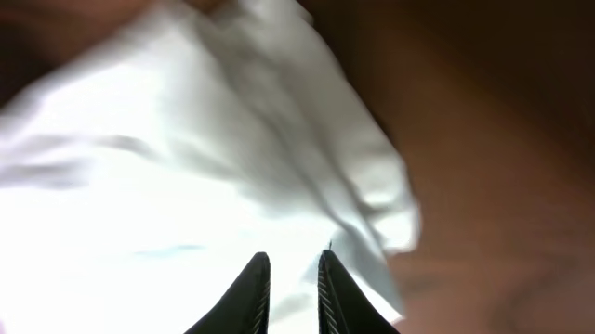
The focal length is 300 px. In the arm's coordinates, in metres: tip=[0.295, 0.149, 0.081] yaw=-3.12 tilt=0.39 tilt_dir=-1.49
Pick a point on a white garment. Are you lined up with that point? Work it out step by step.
White garment: at (197, 151)
Where the gripper would land: (298, 216)
Error right in the picture ≈ -0.061 m
Error up in the picture ≈ 0.039 m
Picture right, in the arm's axes = (cos(yaw), sin(yaw)) = (cos(-3.12), sin(-3.12)) = (-1.000, -0.022)
Picture up, in the arm's axes = (-sin(yaw), cos(yaw)) = (0.022, -1.000)
Move = error right × picture right + error up × picture up = -0.061 × (-1.000, -0.022) + 0.039 × (0.022, -1.000) = (0.062, -0.038) m
New position = tip + move = (0.295, 0.149) + (0.062, -0.038) = (0.357, 0.111) m
Length of the move = √(0.062² + (-0.038)²) = 0.073 m
Lined up (within 0.02 m)? 0.073 ≥ 0.02, so no
